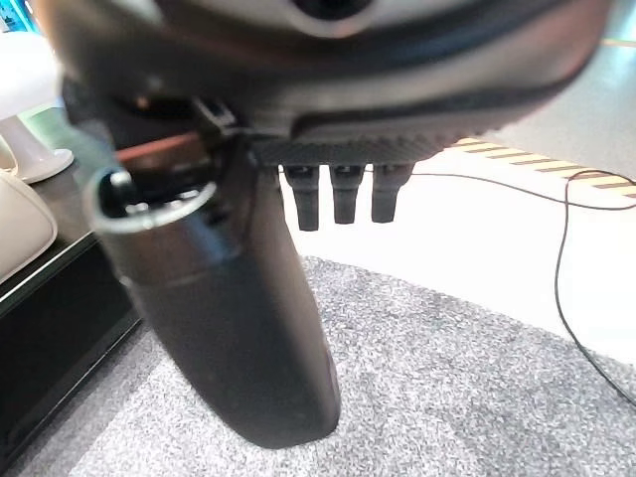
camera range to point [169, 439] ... 0.414 meters
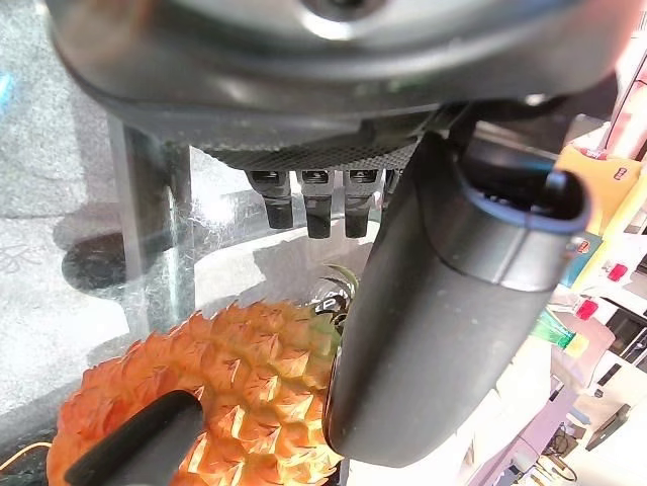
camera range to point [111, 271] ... 0.239 meters
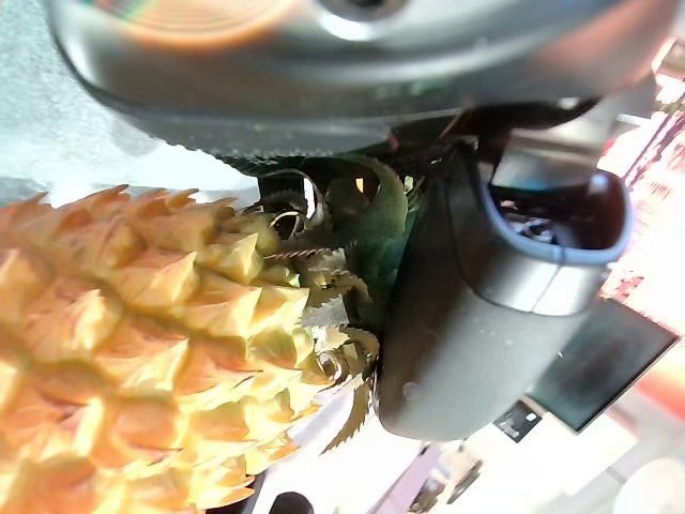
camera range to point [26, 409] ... 0.065 meters
